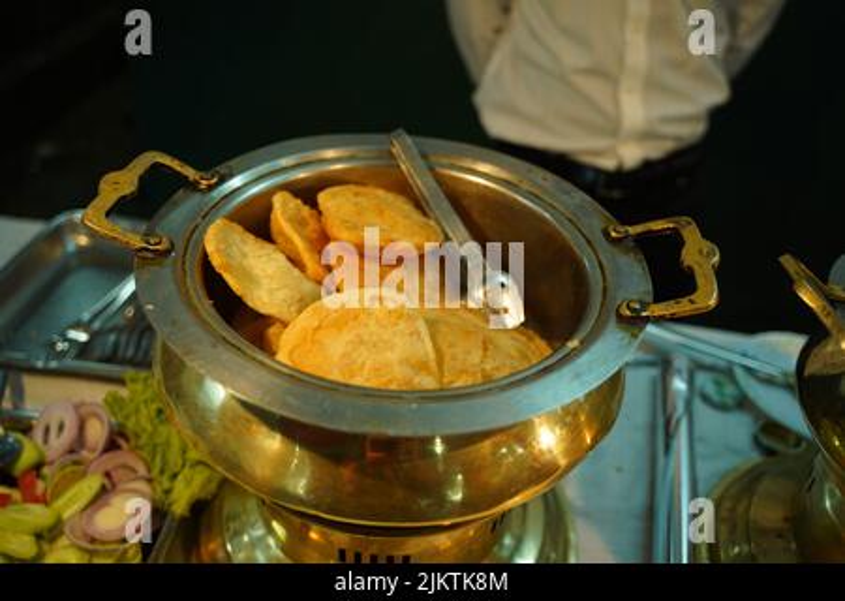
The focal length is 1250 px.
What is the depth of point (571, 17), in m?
1.402
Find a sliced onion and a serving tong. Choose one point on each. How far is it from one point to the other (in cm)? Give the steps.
Sliced onion: at (119, 466), depth ~ 104.0 cm
Serving tong: at (459, 233), depth ~ 97.0 cm
Difference in the image plane ~ 33.8 cm
Depth difference = 104.0 - 97.0 = 7.0 cm
Total distance = sqrt(difference in the image plane**2 + depth difference**2) = sqrt(33.8**2 + 7.0**2) = 34.5 cm
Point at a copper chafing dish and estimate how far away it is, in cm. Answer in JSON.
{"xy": [372, 423], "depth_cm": 77.4}
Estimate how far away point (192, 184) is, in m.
0.942
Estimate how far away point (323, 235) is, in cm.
99.3
